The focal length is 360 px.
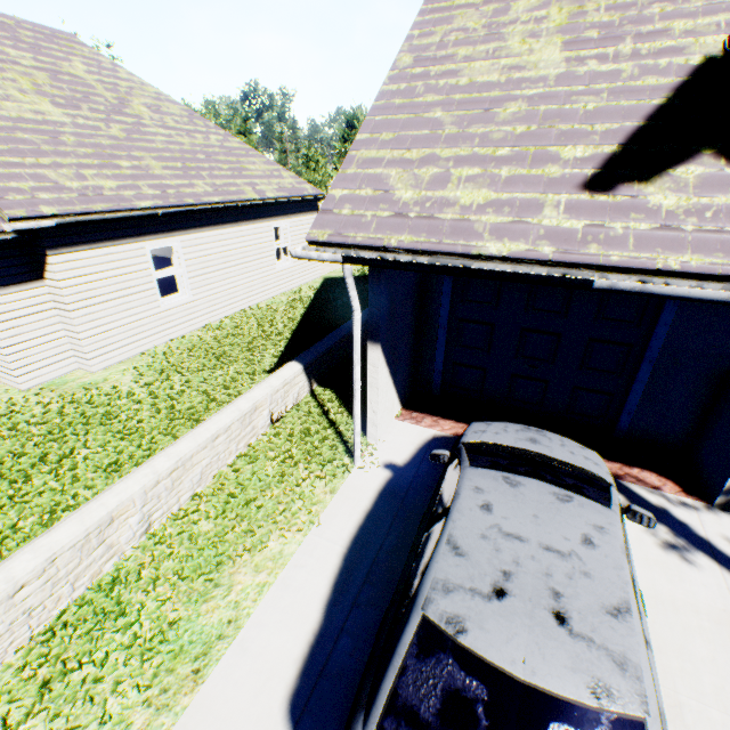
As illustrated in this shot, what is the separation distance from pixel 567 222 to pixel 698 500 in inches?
186

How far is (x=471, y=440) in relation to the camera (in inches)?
187

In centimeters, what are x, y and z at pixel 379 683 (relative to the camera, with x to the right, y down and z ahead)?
(9, 204, 234)

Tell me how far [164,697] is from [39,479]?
411 cm

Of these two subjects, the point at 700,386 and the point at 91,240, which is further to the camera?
the point at 91,240

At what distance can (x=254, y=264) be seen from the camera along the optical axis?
1270 cm

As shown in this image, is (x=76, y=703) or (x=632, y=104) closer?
(x=76, y=703)

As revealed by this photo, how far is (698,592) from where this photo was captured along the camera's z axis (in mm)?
4090

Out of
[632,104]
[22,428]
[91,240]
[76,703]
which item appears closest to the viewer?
[76,703]

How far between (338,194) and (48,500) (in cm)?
583

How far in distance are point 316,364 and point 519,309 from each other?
4.12m

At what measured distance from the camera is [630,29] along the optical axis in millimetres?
4457

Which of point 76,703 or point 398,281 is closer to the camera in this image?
point 76,703

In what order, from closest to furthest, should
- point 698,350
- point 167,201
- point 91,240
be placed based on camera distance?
1. point 698,350
2. point 91,240
3. point 167,201

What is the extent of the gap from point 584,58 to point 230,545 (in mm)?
7422

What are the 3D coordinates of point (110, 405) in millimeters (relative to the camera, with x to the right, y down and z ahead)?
(-5154, 819, 7379)

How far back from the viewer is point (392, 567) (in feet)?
14.2

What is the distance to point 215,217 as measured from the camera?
1079 centimetres

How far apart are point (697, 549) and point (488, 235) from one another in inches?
186

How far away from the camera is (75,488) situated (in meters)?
5.43

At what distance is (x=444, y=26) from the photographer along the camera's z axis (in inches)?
221

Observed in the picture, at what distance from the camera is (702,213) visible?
3186mm

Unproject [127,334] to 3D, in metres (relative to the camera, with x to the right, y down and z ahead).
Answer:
(-5.93, -0.75, 9.09)
